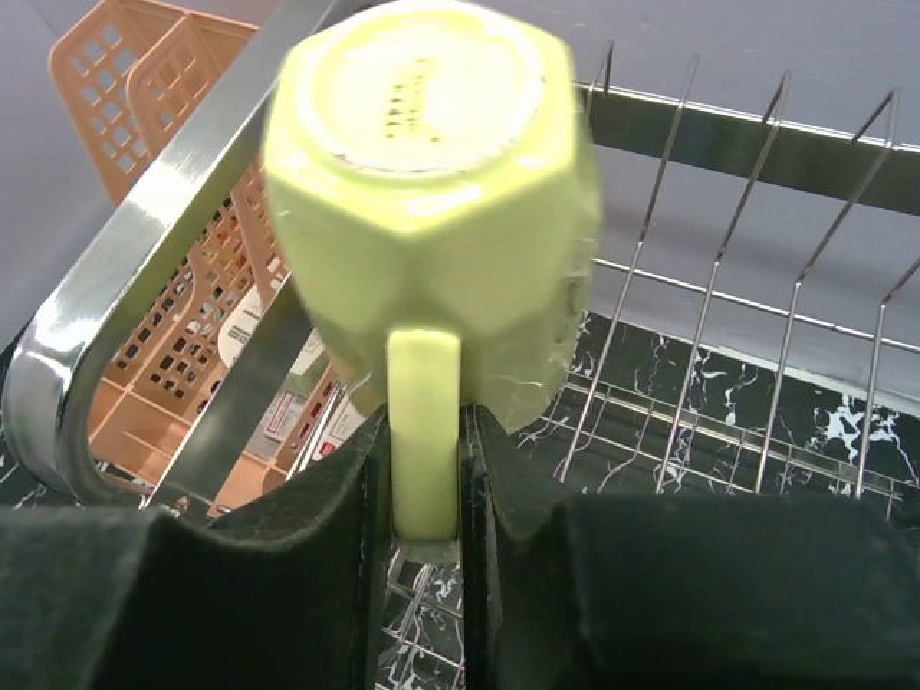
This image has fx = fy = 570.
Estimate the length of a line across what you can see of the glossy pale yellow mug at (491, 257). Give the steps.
Physical span ≈ 7.0 cm
Endpoints: (303, 302), (597, 232)
Span in pixels = √((597 - 303)² + (302 - 232)²) = 302 px
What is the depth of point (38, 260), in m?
0.681
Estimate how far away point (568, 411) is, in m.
0.541
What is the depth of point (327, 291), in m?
0.123
